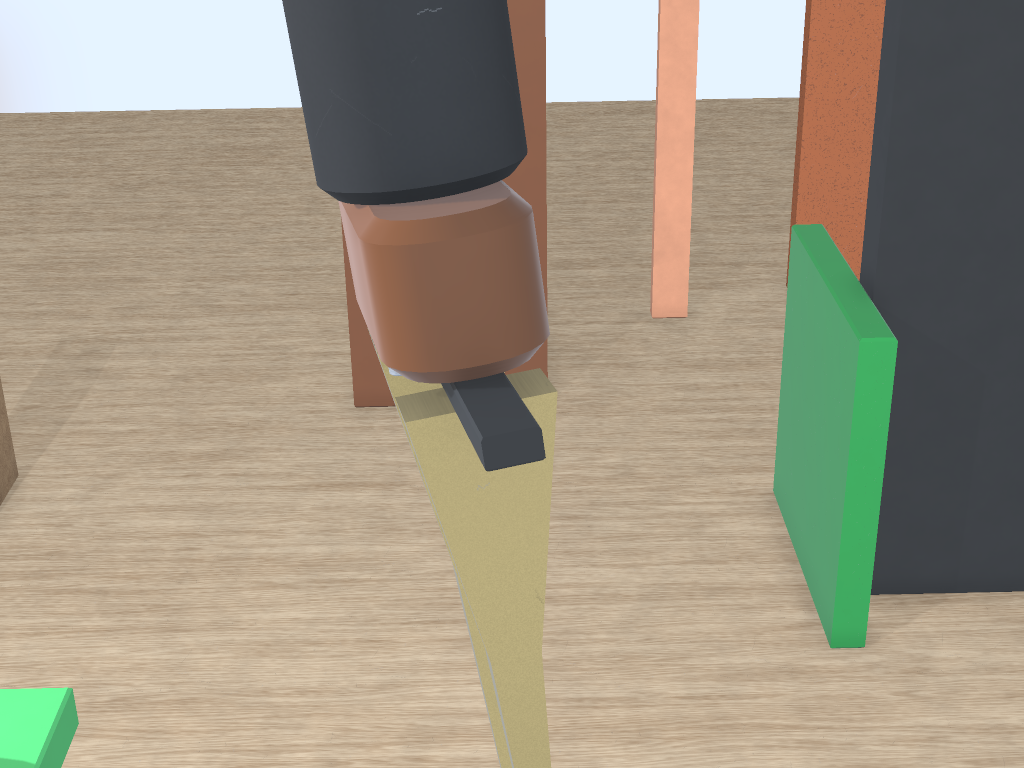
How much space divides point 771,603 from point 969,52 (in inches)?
34.60

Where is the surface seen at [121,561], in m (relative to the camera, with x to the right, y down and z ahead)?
(-0.649, 0.295, 2.390)

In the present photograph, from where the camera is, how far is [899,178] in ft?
6.462

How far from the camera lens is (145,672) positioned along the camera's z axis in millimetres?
2113

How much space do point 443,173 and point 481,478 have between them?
5.7 centimetres

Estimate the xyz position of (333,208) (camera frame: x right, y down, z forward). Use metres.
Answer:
(-0.503, -0.495, 4.052)

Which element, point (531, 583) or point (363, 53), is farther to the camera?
point (531, 583)

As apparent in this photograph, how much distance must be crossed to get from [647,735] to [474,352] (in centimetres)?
179.0

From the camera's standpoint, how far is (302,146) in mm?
4629

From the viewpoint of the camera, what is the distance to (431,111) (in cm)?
25.6

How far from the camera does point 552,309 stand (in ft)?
10.997

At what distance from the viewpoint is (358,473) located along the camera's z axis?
265.1 cm

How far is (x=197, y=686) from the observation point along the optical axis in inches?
81.92

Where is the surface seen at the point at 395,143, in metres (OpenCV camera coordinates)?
(-0.021, -0.043, 0.258)

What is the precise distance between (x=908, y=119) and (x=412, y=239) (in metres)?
1.805

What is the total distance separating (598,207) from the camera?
13.198 ft

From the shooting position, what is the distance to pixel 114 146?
466.5cm

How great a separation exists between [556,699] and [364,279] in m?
1.837

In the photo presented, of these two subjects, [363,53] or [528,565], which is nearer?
[363,53]

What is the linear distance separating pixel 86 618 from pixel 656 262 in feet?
5.045
